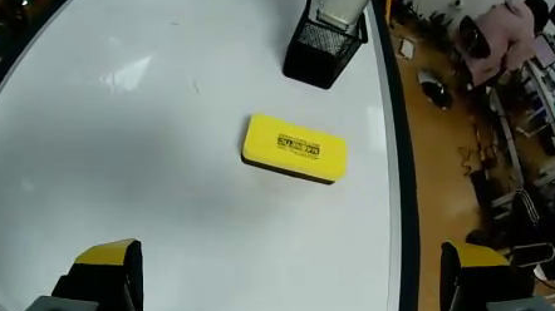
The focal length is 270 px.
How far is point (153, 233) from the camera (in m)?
0.21
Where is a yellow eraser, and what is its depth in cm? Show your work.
Location: (283, 147)
Edge pixels: (247, 136), (346, 164)
Apparent size = sqrt((346 - 247)^2 + (164 - 136)^2) = 103 px
True size ≈ 10.9 cm
Distance from the camera = focal length * true size / apparent size = 270 * 10.9 / 103 = 28.6 cm
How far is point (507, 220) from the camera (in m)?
1.24
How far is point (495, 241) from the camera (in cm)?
123.4
